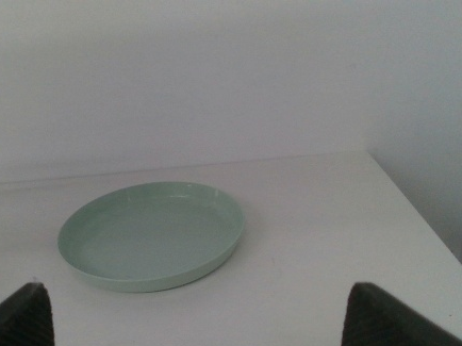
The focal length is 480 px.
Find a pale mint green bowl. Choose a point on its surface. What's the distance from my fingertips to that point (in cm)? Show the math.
Where the fingertips would meet: at (195, 324), depth ≈ 11.9 cm
Pale mint green bowl: at (152, 235), depth ≈ 48.6 cm
Ahead = object depth - fingertip depth = 48.6 - 11.9 = 36.7 cm
Right of the fingertips ≈ -2.0 cm
Down from the fingertips ≈ 1.0 cm
Distance = √(ahead² + right² + down²) = √(36.7² + (-2.0)² + 1.0²) = 36.8 cm
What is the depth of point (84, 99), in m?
0.602
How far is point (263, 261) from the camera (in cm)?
43.0
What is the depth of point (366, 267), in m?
0.406
